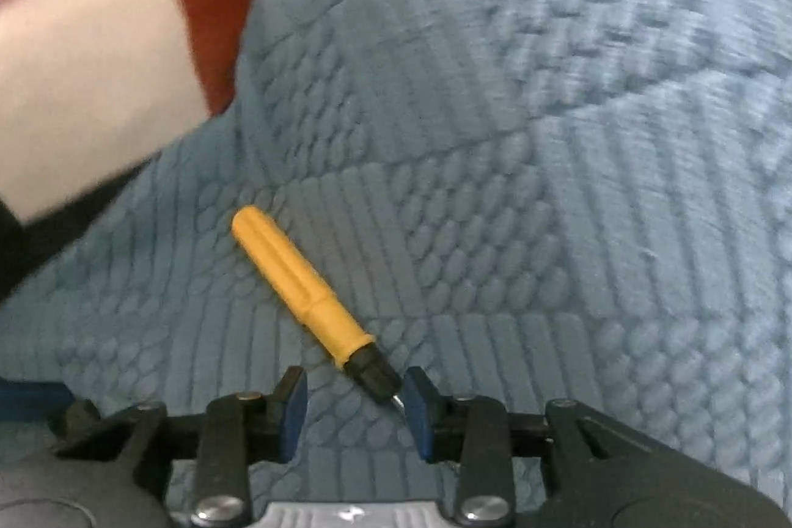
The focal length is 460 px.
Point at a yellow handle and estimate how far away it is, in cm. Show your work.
Pixel: (293, 278)
Opposite edges: (280, 297), (314, 269)
Apparent size = √((314 - 280)² + (297 - 269)²) = 44 px
Physical size ≈ 1.9 cm
Depth = focal length × physical size / apparent size = 460 × 1.9 / 44 = 19.9 cm
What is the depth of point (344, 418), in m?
0.179
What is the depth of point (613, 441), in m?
0.072
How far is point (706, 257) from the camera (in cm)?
9.0
